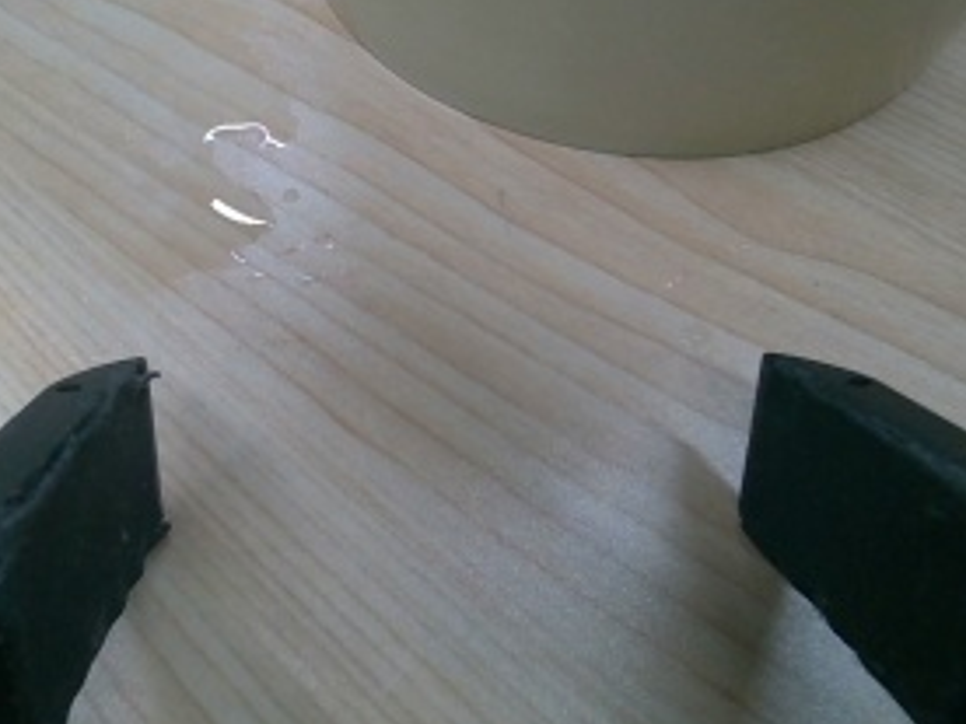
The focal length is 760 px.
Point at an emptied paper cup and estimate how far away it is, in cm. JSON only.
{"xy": [628, 36], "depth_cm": 11.2}
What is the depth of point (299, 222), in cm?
12.6
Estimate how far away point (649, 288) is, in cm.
12.0
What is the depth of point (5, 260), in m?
0.123
